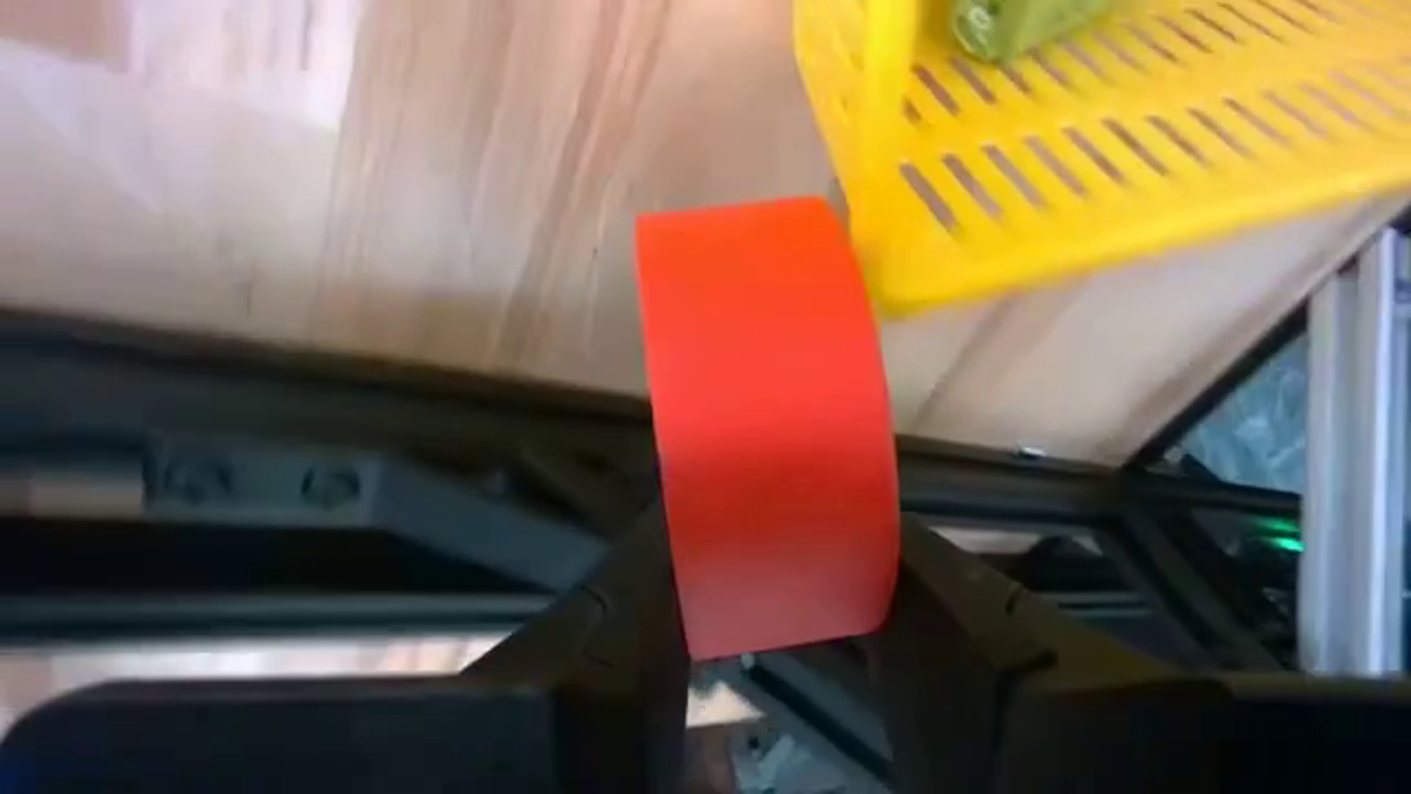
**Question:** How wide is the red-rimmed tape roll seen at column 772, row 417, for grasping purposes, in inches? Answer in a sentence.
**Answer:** The red-rimmed tape roll seen at column 772, row 417 is approximately 1.0 in in width.

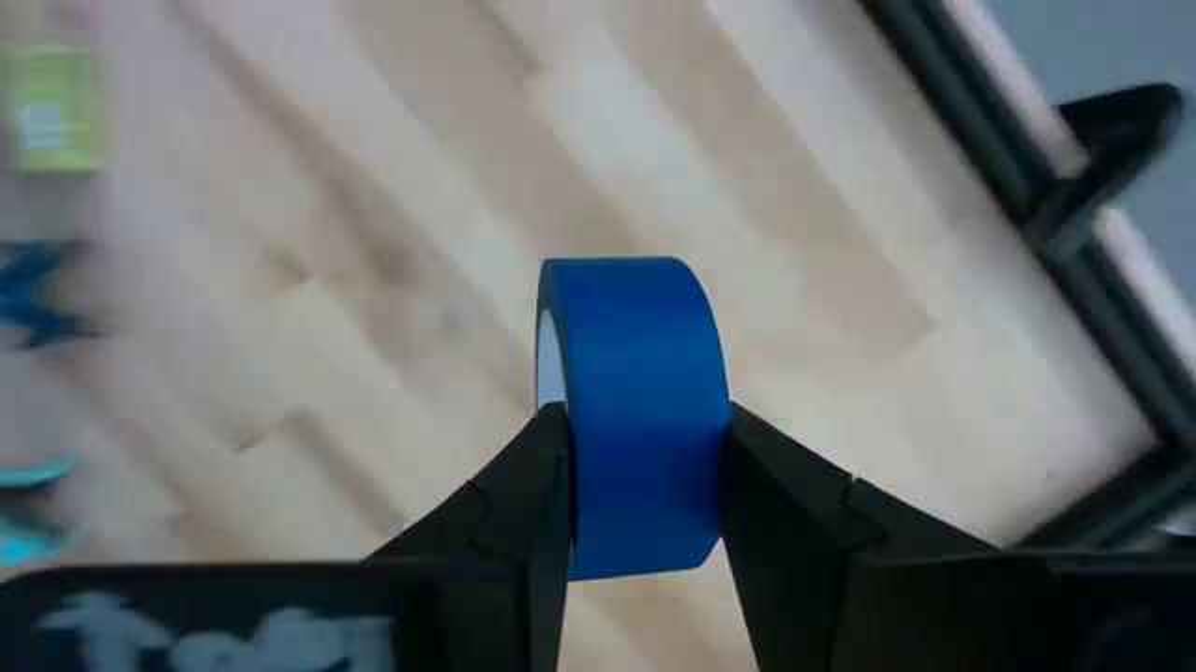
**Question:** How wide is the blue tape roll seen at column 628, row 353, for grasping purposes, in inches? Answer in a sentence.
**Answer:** The blue tape roll seen at column 628, row 353 is approximately 1.0 in in width.

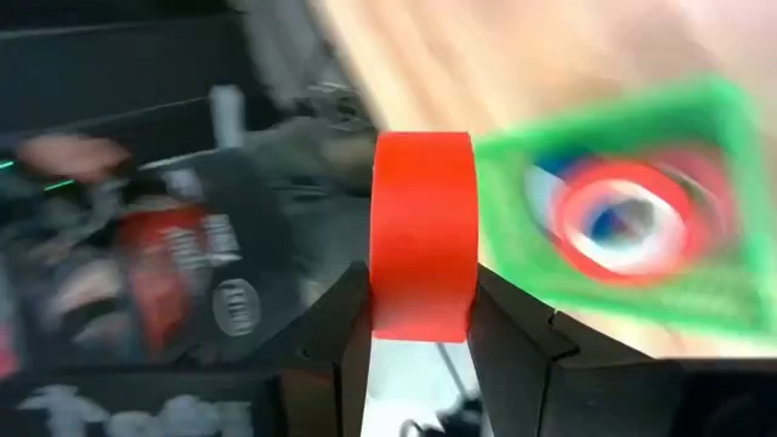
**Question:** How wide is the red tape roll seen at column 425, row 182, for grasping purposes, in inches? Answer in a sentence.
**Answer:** The red tape roll seen at column 425, row 182 is approximately 0.9 in in width.

